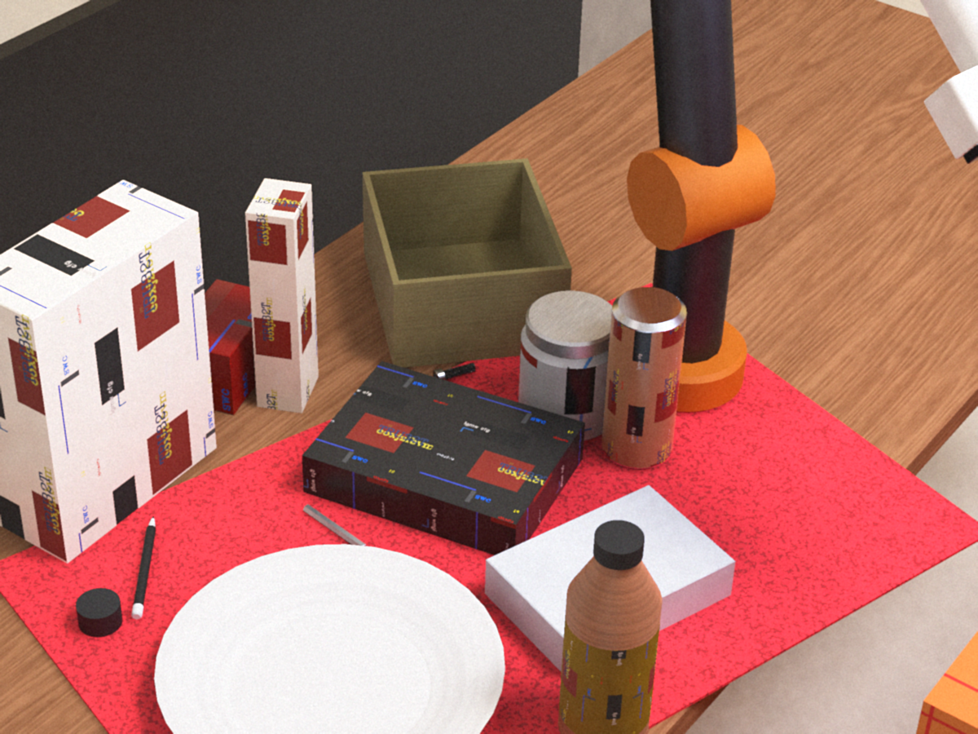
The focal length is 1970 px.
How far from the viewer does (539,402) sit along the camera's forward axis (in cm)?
146.1

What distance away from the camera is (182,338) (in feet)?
4.53

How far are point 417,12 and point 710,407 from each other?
2.409 ft

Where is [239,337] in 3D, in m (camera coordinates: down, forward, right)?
(-0.023, 1.487, -0.189)

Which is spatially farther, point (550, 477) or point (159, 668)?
point (550, 477)

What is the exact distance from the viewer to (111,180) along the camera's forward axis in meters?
1.78

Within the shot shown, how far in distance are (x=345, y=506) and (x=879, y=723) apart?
959 mm

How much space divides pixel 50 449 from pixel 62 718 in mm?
177

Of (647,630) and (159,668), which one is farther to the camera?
(159,668)

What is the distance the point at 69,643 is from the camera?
1.30 meters

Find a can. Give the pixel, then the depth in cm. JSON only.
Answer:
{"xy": [643, 377], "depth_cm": 140.2}

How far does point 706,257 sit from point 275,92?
63.3cm

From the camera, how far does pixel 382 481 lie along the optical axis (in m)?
1.39

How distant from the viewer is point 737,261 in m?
1.69

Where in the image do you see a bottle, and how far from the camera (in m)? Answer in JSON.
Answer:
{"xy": [610, 638], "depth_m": 1.171}

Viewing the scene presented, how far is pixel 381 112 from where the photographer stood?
6.857ft

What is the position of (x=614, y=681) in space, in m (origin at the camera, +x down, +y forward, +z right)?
(0.191, 1.193, 0.076)

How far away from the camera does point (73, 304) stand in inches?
49.86

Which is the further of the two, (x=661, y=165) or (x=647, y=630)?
(x=661, y=165)
